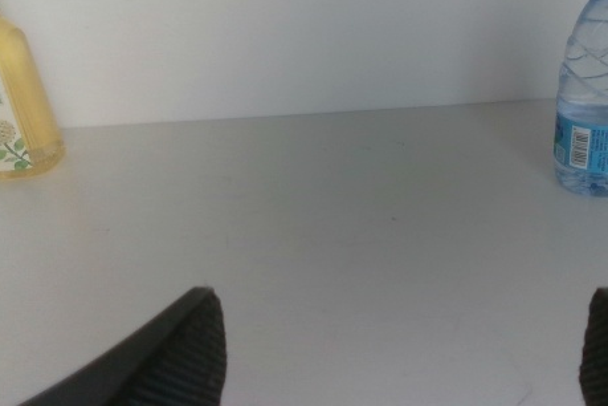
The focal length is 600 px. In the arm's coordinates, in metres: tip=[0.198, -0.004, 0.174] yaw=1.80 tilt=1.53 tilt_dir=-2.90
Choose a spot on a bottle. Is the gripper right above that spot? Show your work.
Bottle: at (606, 68)
Spot straight below the gripper: below the picture
Offset right in the picture ≈ 0.145 m
Offset up in the picture ≈ 0.305 m
Picture right, in the arm's axes = (cos(yaw), sin(yaw)) = (cos(1.80), sin(1.80)) = (-0.227, 0.974)
Picture up, in the arm's axes = (-sin(yaw), cos(yaw)) = (-0.974, -0.227)
Move = offset right × picture right + offset up × picture up = 0.145 × (-0.227, 0.974) + 0.305 × (-0.974, -0.227) = (-0.330, 0.072) m
Target = tip + move = (0.198, -0.004) + (-0.330, 0.072) = (-0.132, 0.068) m
Length of the move = √((-0.330)² + 0.072²) = 0.338 m
Lined up (within 0.02 m)? 0.338 ≥ 0.02, so no
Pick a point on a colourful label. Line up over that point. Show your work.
Colourful label: at (600, 149)
Spot straight below the gripper: below the picture
Offset right in the picture ≈ 0.142 m
Offset up in the picture ≈ 0.300 m
Picture right, in the arm's axes = (cos(yaw), sin(yaw)) = (cos(1.80), sin(1.80)) = (-0.227, 0.974)
Picture up, in the arm's axes = (-sin(yaw), cos(yaw)) = (-0.974, -0.227)
Move = offset right × picture right + offset up × picture up = 0.142 × (-0.227, 0.974) + 0.300 × (-0.974, -0.227) = (-0.324, 0.070) m
Target = tip + move = (0.198, -0.004) + (-0.324, 0.070) = (-0.126, 0.066) m
Length of the move = √((-0.324)² + 0.070²) = 0.331 m
Lined up before the move (within 0.02 m)? 0.331 ≥ 0.02, so no
